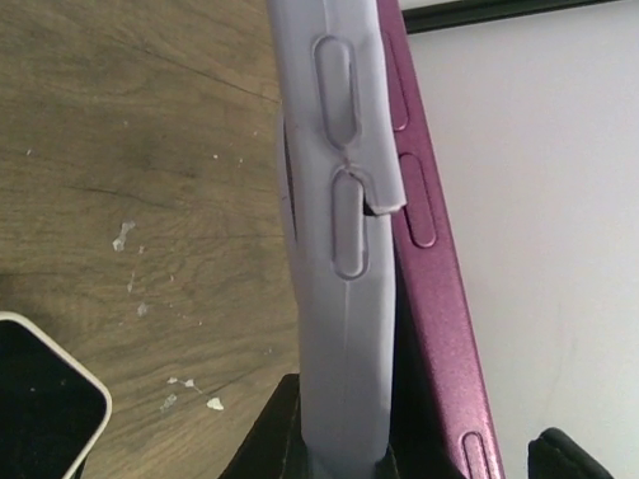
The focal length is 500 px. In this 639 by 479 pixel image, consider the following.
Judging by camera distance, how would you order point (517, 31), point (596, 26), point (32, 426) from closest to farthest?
1. point (32, 426)
2. point (596, 26)
3. point (517, 31)

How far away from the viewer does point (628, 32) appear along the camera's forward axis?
645 mm

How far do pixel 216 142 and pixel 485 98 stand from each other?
0.502 meters

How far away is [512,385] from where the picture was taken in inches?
28.75

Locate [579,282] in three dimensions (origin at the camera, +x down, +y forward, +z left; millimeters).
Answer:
(61, 687, -366)

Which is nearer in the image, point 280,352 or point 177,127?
point 177,127

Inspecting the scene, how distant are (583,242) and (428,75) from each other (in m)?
0.337

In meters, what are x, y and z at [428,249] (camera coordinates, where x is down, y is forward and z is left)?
(0.001, 0.066, -0.014)

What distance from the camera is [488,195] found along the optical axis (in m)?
0.733

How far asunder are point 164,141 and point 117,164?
0.141 ft

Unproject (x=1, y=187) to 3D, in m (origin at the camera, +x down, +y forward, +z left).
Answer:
(-0.024, 0.229, 0.145)

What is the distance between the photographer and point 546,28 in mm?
688

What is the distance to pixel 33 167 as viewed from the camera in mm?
243

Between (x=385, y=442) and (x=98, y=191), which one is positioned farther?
(x=98, y=191)

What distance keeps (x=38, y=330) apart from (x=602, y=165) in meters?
0.695

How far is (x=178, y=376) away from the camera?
0.335 m

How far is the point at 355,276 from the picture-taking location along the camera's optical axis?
5.8 centimetres

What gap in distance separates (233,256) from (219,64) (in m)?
0.147

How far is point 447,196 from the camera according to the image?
0.757 metres

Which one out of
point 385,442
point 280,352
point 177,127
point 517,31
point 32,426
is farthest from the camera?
point 517,31

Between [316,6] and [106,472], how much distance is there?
0.302 meters

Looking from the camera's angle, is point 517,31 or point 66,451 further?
point 517,31

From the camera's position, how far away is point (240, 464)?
6.3 cm
